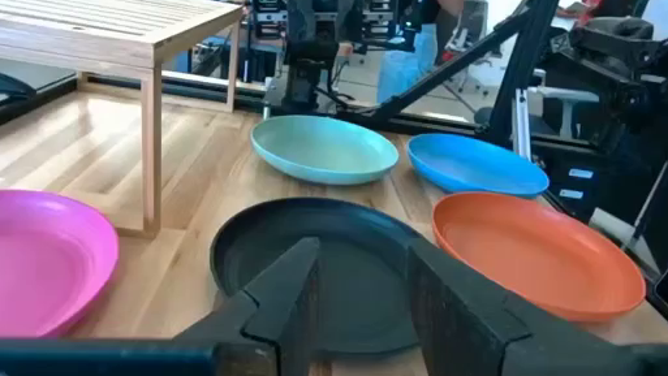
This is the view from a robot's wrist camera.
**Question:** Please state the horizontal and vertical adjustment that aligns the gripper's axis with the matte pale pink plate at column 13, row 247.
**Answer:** 25.7 centimeters left / 10.1 centimeters down

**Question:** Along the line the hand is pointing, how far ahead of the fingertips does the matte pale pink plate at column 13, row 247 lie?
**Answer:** 19.0 centimeters

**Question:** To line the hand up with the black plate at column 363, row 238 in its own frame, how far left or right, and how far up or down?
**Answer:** 2.1 centimeters right / 13.5 centimeters down

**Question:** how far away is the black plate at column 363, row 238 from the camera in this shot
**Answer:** 41.3 centimeters

